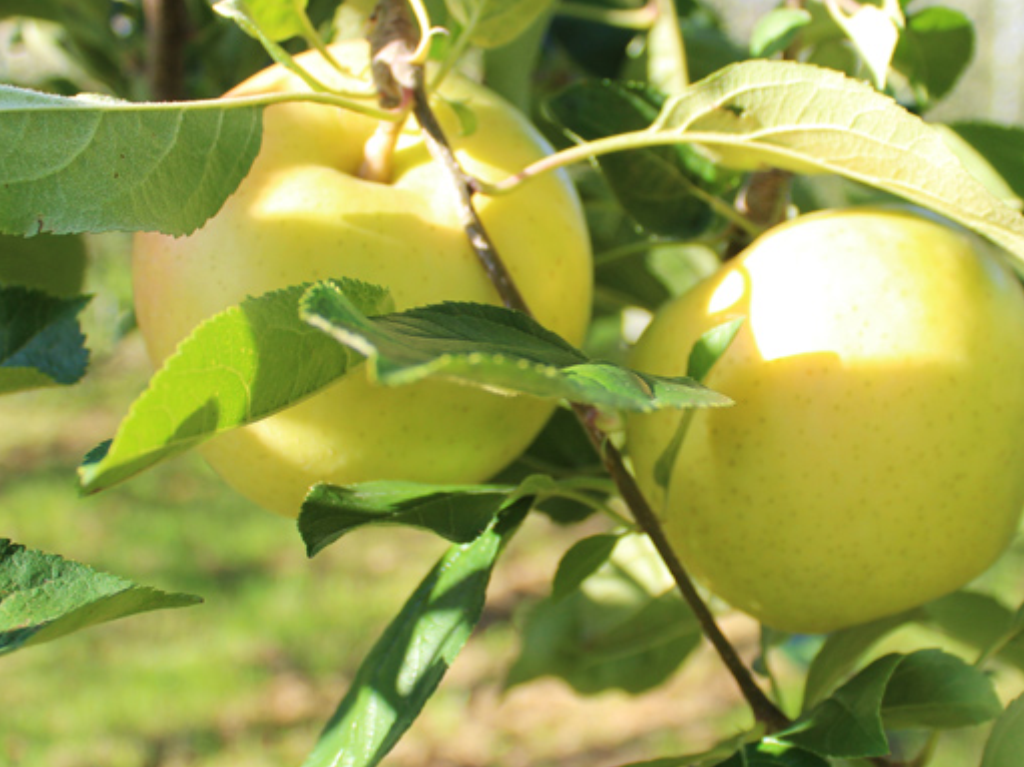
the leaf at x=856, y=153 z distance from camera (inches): 11.4
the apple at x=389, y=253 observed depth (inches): 11.4
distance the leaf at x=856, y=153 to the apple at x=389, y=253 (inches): 3.1
